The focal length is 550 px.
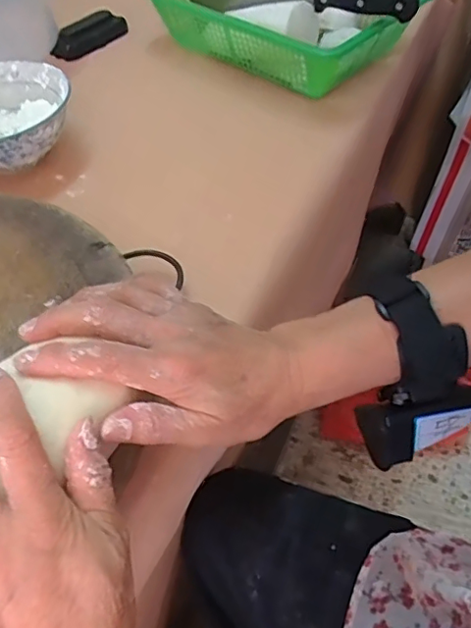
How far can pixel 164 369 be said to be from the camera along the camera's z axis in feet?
0.90

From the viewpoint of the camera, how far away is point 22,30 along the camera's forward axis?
66.7cm

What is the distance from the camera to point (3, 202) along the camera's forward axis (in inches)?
17.95

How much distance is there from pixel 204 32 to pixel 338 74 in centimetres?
18.1

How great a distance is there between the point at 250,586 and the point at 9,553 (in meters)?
0.33

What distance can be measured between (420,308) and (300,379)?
7.5cm

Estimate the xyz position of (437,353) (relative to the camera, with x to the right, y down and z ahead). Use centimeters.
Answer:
(10.9, 2.2, 30.7)

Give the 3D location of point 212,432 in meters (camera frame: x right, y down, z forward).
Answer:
(-0.012, 0.061, 0.284)

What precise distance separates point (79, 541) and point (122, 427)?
55 mm

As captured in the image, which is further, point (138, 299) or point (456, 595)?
point (456, 595)

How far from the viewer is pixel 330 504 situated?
0.53 m

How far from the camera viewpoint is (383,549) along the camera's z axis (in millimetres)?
456

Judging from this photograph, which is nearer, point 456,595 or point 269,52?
point 456,595

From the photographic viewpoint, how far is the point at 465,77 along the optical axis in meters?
0.85

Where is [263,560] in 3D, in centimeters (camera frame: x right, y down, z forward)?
(2.4, 22.1, 49.9)

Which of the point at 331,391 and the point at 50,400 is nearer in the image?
the point at 50,400

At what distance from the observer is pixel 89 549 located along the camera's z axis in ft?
0.75

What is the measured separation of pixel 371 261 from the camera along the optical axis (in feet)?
4.81

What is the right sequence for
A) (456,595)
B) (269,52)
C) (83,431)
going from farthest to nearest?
(269,52) → (456,595) → (83,431)

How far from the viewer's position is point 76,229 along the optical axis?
43.0 cm

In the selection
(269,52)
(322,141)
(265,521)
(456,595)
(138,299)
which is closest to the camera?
(138,299)

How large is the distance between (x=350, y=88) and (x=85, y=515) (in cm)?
56.2

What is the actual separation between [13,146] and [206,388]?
1.090 ft
